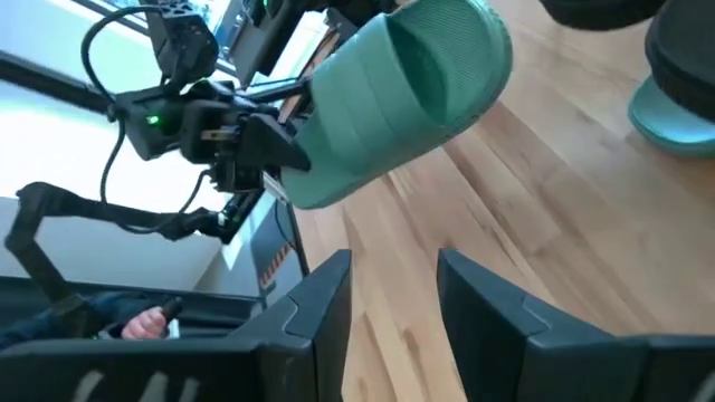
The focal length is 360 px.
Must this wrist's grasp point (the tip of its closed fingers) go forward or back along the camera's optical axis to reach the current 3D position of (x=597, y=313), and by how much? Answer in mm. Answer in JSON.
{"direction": "forward", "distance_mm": 190}

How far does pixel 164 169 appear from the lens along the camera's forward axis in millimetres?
3140

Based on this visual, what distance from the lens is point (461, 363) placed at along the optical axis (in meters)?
0.087

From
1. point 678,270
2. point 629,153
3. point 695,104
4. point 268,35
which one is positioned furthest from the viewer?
point 268,35

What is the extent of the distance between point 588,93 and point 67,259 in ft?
11.194

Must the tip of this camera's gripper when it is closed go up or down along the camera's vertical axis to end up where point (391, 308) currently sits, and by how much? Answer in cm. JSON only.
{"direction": "down", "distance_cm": 12.0}

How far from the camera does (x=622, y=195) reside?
30.6 centimetres

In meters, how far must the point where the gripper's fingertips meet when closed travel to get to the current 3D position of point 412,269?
0.362

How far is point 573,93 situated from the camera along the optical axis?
36.1 centimetres

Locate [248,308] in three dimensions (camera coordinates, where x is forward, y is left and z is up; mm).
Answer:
(2625, 843, -773)

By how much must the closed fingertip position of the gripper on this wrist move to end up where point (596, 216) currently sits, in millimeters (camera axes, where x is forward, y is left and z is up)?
(210, -195, 6)

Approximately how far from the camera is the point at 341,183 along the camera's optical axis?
0.337 meters

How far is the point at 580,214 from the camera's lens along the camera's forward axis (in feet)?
1.078

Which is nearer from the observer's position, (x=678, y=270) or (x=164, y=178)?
(x=678, y=270)

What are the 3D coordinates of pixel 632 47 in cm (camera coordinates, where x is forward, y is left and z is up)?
(32.9, -24.6, 14.2)

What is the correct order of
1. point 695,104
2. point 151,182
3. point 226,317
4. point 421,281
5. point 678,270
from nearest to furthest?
point 695,104 → point 678,270 → point 421,281 → point 226,317 → point 151,182

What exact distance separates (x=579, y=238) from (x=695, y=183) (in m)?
0.091

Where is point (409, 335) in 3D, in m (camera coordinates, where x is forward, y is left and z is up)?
(0.440, -0.055, -0.162)

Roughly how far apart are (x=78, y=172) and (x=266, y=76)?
2630 mm

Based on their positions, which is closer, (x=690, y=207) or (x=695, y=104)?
(x=695, y=104)

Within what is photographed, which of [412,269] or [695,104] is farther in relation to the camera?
[412,269]

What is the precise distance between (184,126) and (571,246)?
1.253 feet

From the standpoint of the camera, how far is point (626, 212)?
11.88 inches

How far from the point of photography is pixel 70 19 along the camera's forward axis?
2.439 metres

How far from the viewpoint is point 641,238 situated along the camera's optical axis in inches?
11.38

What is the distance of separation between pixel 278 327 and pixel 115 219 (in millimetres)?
836

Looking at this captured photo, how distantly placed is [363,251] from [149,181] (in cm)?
311.1
